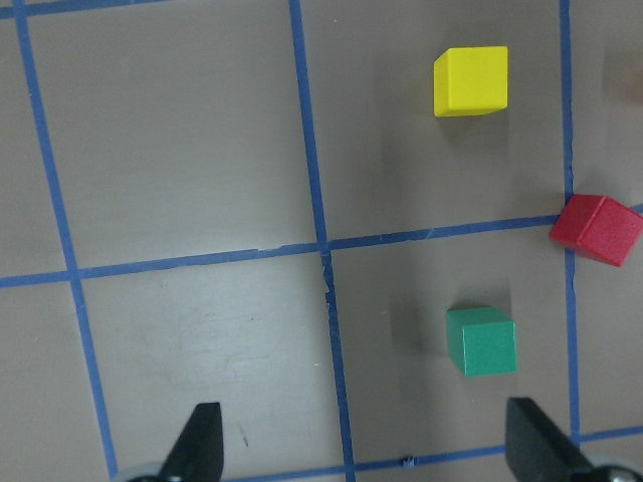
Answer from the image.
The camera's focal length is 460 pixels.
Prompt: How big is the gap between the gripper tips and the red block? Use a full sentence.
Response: The separation between the fingertips and the red block measures 34.4 cm.

